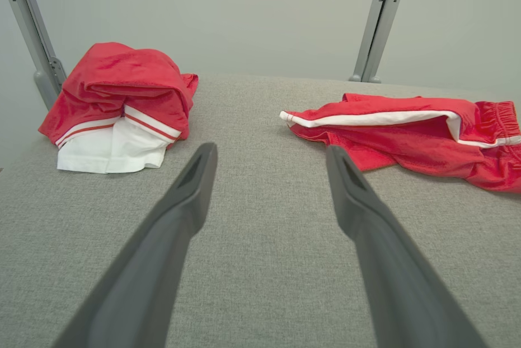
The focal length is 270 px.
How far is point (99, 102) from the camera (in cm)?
31.2
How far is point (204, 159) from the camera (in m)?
0.096
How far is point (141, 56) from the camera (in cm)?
30.9
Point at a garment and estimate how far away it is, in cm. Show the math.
Location: (449, 137)
Opposite edges: (423, 173), (431, 98)
Span in pixels = √((431 - 423)² + (173 - 98)²) = 75 px
True span ≈ 8.4 cm
Distance from the camera = focal length · true span / span in pixels = 270 · 8.4 / 75 = 30.2 cm
